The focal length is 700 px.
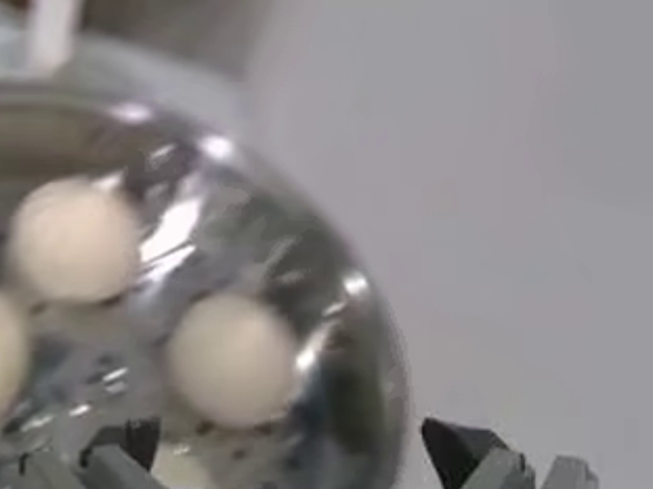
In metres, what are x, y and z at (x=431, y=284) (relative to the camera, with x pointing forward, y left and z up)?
(0.613, -0.089, -0.035)

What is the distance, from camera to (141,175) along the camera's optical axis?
0.420 m

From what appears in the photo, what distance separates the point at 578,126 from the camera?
498 mm

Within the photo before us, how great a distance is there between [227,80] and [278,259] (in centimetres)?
36.9

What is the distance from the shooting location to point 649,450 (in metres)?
0.408

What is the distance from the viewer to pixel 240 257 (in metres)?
0.422

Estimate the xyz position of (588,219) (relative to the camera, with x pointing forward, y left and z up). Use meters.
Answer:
(0.476, -0.171, 0.016)

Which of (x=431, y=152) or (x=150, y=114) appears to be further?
(x=431, y=152)

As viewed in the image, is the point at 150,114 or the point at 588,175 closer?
the point at 150,114

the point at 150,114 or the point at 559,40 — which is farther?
the point at 559,40

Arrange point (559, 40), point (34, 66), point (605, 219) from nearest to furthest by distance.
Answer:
point (605, 219) → point (559, 40) → point (34, 66)

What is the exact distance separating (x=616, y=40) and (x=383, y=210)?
275 mm

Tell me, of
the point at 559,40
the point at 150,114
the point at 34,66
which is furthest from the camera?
the point at 34,66

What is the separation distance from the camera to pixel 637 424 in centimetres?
41.9

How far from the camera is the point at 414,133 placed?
67.7 centimetres

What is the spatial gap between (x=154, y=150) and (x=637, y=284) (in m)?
0.303

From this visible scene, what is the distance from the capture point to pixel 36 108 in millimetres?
382

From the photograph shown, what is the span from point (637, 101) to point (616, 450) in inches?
8.50

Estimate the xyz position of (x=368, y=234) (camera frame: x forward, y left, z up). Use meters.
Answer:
(0.703, -0.039, 0.010)

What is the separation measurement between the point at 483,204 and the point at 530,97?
0.286 ft

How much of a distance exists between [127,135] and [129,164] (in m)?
0.018

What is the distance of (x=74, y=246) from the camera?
13.73 inches

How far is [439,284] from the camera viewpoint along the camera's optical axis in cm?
60.4
